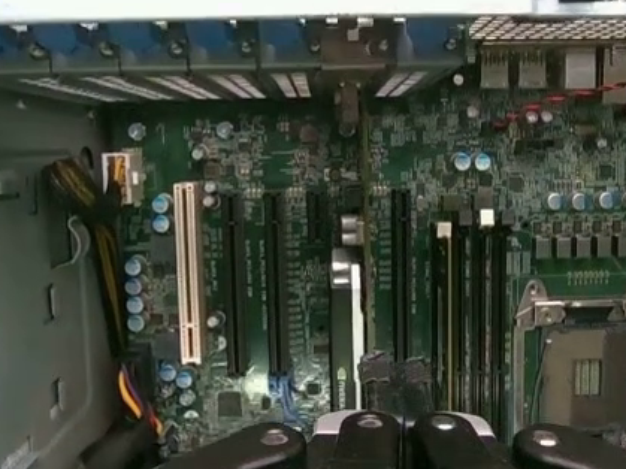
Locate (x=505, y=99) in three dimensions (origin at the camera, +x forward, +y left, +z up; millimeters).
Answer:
(276, -94, 66)

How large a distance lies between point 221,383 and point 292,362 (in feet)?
0.12

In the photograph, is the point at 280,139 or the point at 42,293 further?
the point at 280,139

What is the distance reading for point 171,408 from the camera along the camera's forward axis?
0.991 feet

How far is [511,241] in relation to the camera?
0.29 m

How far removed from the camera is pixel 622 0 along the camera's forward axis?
0.427 ft

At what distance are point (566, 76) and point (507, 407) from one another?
165 millimetres

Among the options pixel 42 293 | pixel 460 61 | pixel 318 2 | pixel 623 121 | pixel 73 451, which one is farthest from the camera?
pixel 623 121

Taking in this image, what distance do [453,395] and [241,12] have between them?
0.742 ft

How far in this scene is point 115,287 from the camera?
285 mm

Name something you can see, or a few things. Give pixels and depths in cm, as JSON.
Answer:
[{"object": "motherboard", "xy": [543, 157], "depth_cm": 28.1}, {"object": "bare processor socket", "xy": [586, 372], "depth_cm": 29.3}, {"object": "gpu", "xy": [345, 329], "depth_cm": 22.5}]

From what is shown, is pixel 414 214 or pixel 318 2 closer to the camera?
pixel 318 2

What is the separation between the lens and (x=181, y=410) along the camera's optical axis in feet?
0.99

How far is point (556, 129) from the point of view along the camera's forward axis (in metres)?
0.28

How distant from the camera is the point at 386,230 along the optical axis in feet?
0.94

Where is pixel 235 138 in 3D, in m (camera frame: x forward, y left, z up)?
(0.285, 0.037, 0.047)

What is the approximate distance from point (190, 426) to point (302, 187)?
0.433ft

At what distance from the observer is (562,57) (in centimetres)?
25.1
